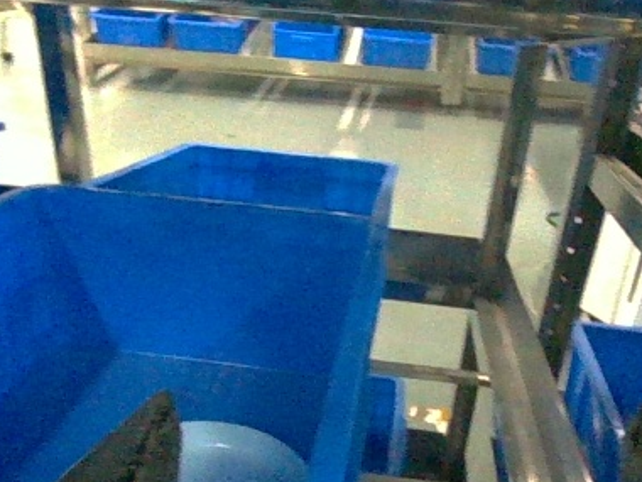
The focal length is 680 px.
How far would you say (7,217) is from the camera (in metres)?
0.576

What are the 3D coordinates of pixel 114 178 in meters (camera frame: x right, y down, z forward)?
(-0.240, -0.072, 0.795)

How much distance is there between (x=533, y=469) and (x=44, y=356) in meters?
0.463

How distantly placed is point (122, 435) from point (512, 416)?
0.660 metres

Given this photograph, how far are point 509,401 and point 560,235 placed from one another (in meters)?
0.326

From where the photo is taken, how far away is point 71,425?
1.825 ft

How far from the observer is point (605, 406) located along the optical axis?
0.967 metres

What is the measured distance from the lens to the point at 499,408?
2.317 ft

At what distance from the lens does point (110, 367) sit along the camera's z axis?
635 millimetres

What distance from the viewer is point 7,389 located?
1.940ft

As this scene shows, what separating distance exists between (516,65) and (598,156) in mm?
163

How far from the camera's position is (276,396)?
609 mm

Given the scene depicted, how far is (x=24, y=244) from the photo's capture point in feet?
1.957

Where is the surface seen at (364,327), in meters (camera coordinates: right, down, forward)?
(0.025, 0.052, 0.402)

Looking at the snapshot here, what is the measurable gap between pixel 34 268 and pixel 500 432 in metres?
0.469

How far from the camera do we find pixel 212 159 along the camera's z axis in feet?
3.470

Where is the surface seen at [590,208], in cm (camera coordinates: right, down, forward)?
(36.8, -4.3, 92.1)
